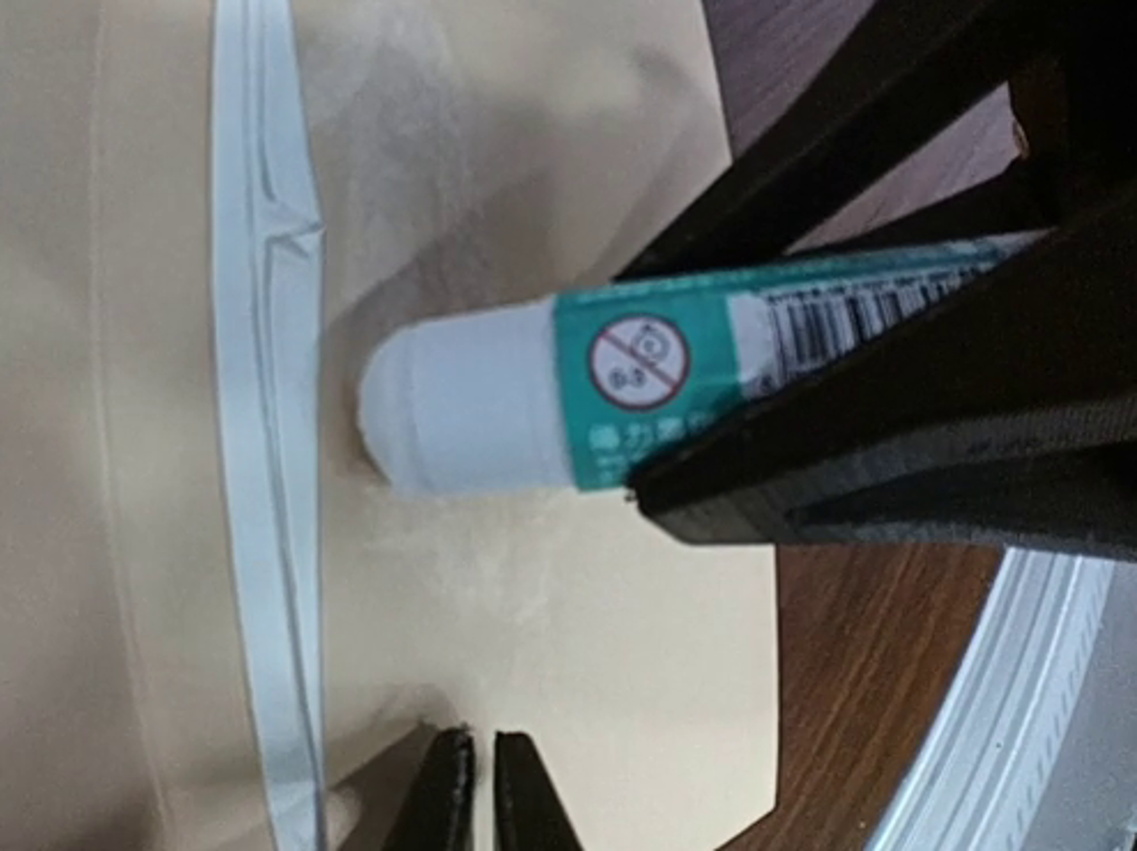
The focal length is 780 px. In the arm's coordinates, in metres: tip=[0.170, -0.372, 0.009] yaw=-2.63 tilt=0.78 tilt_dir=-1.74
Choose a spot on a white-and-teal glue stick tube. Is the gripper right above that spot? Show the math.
White-and-teal glue stick tube: at (555, 392)
Where the gripper would land: (468, 756)
Gap right in the picture ≈ -0.006 m, after correcting for the viewing angle (in raw pixels, the point is right of the landing spot)
Gap up in the picture ≈ 0.047 m
Picture right, in the arm's axes = (cos(yaw), sin(yaw)) = (cos(-2.63), sin(-2.63)) = (-0.872, -0.490)
Picture up, in the arm's axes = (-sin(yaw), cos(yaw)) = (0.490, -0.872)
Move = gap right × picture right + gap up × picture up = -0.006 × (-0.872, -0.490) + 0.047 × (0.490, -0.872) = (0.028, -0.038) m
Target = tip + move = (0.170, -0.372) + (0.028, -0.038) = (0.198, -0.410) m
Length of the move = √(0.028² + (-0.038)²) = 0.047 m
Lined up (within 0.02 m)? 0.047 ≥ 0.02, so no
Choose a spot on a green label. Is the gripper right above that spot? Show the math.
Green label: at (657, 357)
Where the gripper would land: (468, 756)
Gap right in the picture ≈ 0.001 m
Gap up in the picture ≈ 0.050 m
Picture right, in the arm's axes = (cos(yaw), sin(yaw)) = (cos(-2.63), sin(-2.63)) = (-0.872, -0.490)
Picture up, in the arm's axes = (-sin(yaw), cos(yaw)) = (0.490, -0.872)
Move = gap right × picture right + gap up × picture up = 0.001 × (-0.872, -0.490) + 0.050 × (0.490, -0.872) = (0.024, -0.044) m
Target = tip + move = (0.170, -0.372) + (0.024, -0.044) = (0.194, -0.416) m
Length of the move = √(0.024² + (-0.044)²) = 0.050 m
Lined up (within 0.02 m)? 0.050 ≥ 0.02, so no
